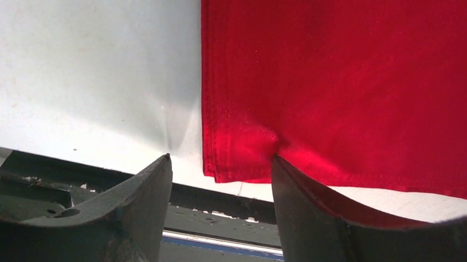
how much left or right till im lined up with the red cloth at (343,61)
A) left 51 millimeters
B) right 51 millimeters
B
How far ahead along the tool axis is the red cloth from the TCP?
11 millimeters.
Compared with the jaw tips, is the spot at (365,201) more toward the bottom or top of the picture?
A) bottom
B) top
A
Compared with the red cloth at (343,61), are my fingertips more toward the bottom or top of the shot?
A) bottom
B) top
A
